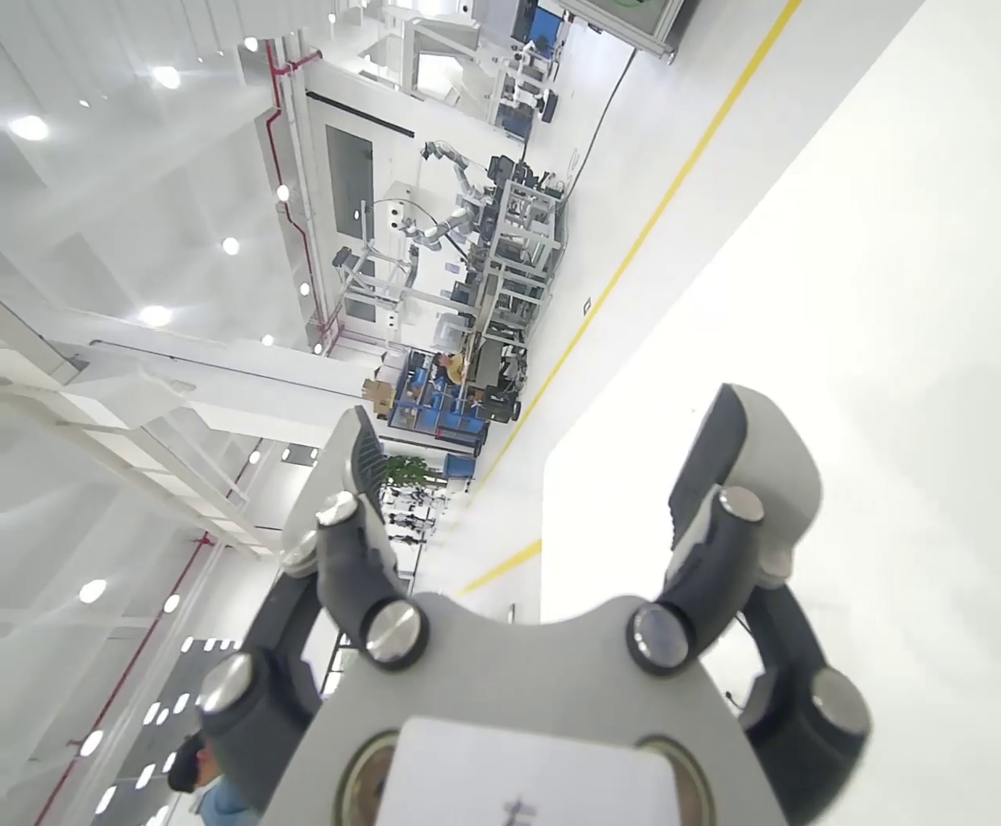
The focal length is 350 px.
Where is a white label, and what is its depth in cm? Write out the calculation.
Pixel: (453, 773)
Opposite edges: (390, 771), (672, 771)
Apparent size = 672 − 390 = 282 px
True size ≈ 3.5 cm
Distance from the camera = focal length × true size / apparent size = 350 × 3.5 / 282 = 4.3 cm
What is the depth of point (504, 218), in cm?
390.3
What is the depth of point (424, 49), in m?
4.896
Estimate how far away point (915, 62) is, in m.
0.279
